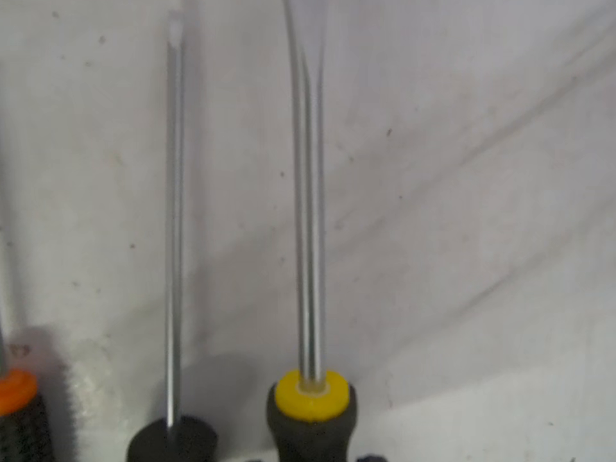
<question>Could you work out the distance between pixel (347, 424) and pixel (62, 280), in centimetres?</question>
<answer>6.0 cm.</answer>
<question>Find the distance between pixel (62, 280) and the camera. Report lengths in centimetres.</question>
<answer>8.4 cm.</answer>
<question>nearer the camera? pixel (347, 424) or pixel (248, 427)</question>
<answer>Pixel (347, 424).</answer>
<question>Depth difference? pixel (405, 388) vs. pixel (37, 65). Report lengths in centimetres.</question>
<answer>3.4 cm.</answer>
<question>I'd like the distance from the camera to pixel (444, 296). Report lengths in centimetres.</question>
<answer>10.4 cm.</answer>
